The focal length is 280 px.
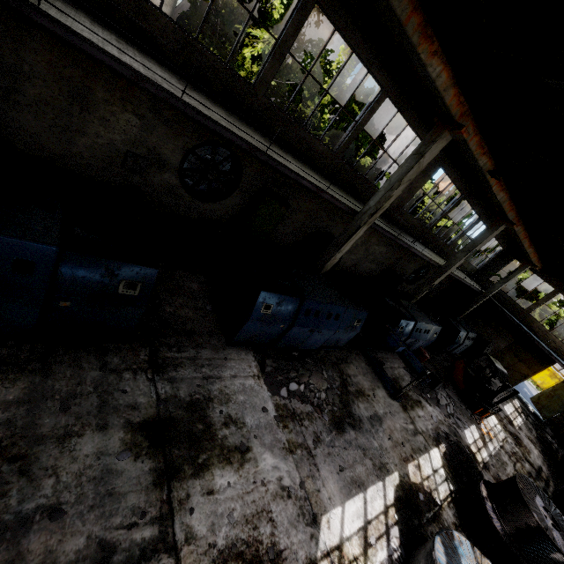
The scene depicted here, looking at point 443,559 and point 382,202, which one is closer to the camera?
point 443,559

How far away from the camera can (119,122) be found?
306 inches

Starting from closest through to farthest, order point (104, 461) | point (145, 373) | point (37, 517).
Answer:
point (37, 517) < point (104, 461) < point (145, 373)

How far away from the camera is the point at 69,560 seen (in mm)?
3379

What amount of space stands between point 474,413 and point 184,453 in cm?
1517

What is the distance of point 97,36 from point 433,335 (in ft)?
56.0

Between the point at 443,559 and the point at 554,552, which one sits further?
the point at 554,552

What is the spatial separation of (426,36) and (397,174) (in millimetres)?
3720

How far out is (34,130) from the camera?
23.7ft

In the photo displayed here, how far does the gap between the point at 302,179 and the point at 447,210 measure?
42.0ft

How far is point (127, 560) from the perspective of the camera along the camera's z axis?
3.66m

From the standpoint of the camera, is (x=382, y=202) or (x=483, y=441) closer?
(x=382, y=202)

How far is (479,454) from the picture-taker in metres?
11.6

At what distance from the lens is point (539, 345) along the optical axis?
68.4ft

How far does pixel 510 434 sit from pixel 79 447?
66.0 feet

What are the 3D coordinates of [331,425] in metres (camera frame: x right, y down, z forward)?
(1.35, 3.89, 7.66)

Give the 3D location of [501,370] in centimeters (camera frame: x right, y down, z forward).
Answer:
(1124, 453, 1442)

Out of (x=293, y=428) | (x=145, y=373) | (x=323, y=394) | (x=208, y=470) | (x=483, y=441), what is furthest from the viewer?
(x=483, y=441)

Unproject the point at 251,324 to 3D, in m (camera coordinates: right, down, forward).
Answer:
(-0.78, 1.10, 7.26)

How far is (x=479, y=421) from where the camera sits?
14078 millimetres

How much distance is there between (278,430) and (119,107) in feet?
30.2

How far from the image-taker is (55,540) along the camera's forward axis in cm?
342

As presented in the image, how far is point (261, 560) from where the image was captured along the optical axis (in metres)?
4.53
